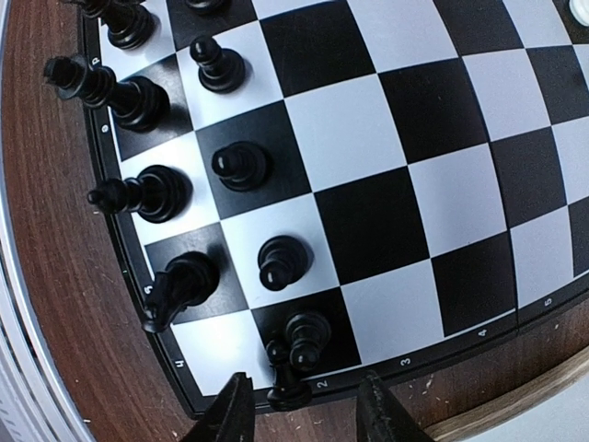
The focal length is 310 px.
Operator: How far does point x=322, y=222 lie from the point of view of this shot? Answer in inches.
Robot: 3.9 in
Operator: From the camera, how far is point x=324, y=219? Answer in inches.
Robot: 3.9 in
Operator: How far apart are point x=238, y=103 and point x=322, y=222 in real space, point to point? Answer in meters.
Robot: 0.047 m
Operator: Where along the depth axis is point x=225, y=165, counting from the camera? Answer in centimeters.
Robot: 7.6 cm
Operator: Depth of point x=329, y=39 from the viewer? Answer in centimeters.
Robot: 9.2 cm
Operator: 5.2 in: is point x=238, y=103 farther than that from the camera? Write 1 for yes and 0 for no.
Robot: 0
